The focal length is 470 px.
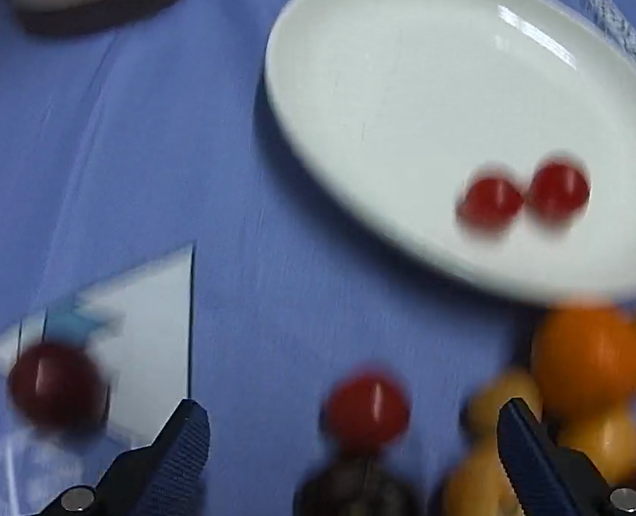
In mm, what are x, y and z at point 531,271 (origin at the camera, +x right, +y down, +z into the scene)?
(98, 5, 198)

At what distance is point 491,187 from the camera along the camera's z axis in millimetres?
192

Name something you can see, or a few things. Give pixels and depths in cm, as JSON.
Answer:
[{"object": "dark red fruit", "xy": [57, 386], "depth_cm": 14.0}, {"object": "white plate", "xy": [391, 72], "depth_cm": 25.8}]

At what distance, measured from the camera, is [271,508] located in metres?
0.155

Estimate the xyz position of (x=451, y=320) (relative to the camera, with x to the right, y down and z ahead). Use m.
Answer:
(0.058, 0.027, 0.194)

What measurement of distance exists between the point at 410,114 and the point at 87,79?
0.645ft

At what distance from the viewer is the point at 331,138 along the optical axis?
0.726ft

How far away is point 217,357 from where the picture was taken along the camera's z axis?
7.12 inches

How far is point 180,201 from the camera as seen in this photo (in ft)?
0.698

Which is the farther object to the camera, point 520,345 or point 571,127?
point 571,127

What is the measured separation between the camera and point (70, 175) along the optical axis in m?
0.216

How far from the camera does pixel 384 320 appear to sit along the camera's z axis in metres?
0.192

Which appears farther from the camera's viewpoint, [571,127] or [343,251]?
[571,127]

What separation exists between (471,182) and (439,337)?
0.070 m

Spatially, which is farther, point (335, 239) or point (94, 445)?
point (335, 239)

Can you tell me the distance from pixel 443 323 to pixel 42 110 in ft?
0.836

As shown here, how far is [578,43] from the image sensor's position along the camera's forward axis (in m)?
0.277

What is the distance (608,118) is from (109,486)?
331 mm
